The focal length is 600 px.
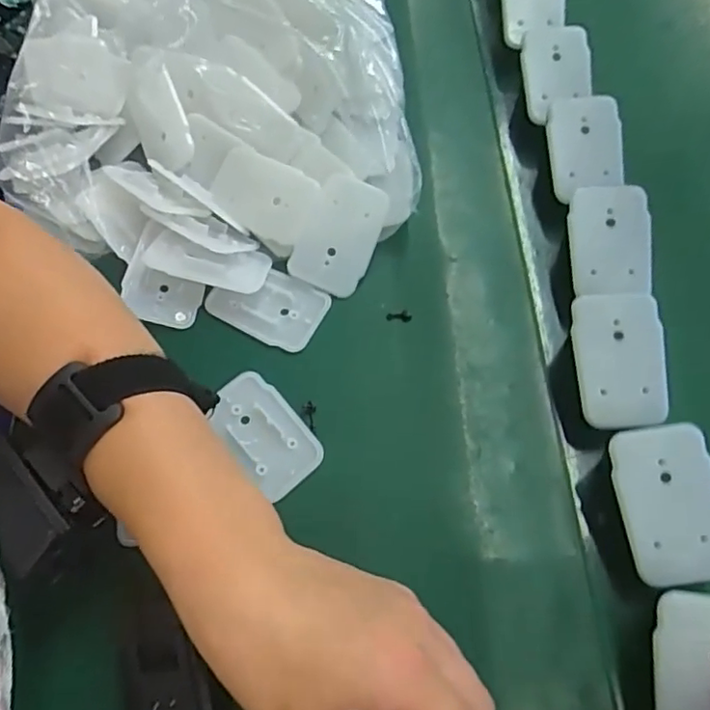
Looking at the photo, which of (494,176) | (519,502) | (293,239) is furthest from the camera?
(494,176)

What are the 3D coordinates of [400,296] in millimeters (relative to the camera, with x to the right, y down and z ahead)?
(27, -34, 351)

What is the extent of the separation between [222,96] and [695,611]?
1.194 feet

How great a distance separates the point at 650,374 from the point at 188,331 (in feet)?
0.831

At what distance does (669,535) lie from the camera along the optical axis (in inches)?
10.54

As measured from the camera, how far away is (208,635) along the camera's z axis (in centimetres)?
20.4

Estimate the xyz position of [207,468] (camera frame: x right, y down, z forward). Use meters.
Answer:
(-0.057, 0.044, 0.233)

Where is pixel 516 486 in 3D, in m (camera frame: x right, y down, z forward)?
(0.081, 0.066, 0.301)

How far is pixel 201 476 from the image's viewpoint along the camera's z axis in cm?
22.7

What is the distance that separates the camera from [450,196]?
15.23 inches

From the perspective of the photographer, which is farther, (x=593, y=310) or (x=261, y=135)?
(x=261, y=135)

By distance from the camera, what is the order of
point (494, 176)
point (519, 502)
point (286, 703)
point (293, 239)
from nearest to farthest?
point (286, 703)
point (519, 502)
point (293, 239)
point (494, 176)

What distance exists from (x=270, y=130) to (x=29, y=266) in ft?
0.553

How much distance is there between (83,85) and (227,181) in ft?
0.394

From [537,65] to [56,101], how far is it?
31.4 cm

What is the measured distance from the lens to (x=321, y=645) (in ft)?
0.645

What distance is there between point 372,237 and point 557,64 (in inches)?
6.66

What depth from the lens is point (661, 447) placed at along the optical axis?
27.1 centimetres

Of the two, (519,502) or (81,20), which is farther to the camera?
(81,20)

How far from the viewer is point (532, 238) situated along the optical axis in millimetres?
377

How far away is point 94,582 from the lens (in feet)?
0.928

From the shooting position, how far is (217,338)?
34.9 centimetres

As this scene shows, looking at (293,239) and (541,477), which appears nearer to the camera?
(541,477)
